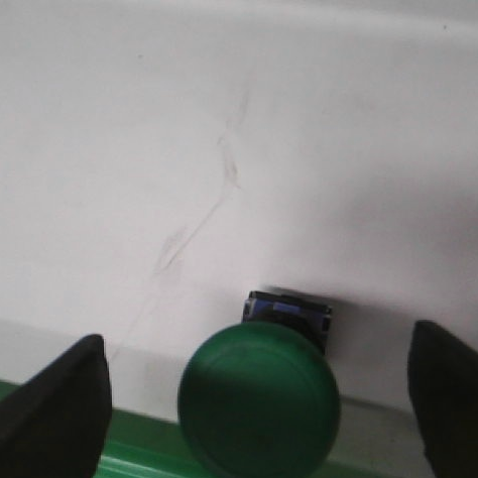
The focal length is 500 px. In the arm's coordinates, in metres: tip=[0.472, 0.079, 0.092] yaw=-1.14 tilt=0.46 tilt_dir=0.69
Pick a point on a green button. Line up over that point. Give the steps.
Green button: at (259, 398)
Spot straight below the gripper: (266, 366)
Error right in the image ≈ -0.002 m
Error up in the image ≈ -0.007 m
Image right, in the arm's axes = (cos(yaw), sin(yaw)) = (cos(-1.14), sin(-1.14)) = (0.418, -0.909)
Image up, in the arm's axes = (-sin(yaw), cos(yaw)) = (0.909, 0.418)
Move = error right * image right + error up * image up = -0.002 * (0.418, -0.909) + (-0.007) * (0.909, 0.418) = (-0.007, -0.001) m
Goal = tip + move = (0.472, 0.079) + (-0.007, -0.001) = (0.465, 0.078) m
Length of the move = sqrt((-0.007)^2 + (-0.001)^2) = 0.007 m
Already lined up (within 0.02 m)? 0.007 < 0.02, so yes
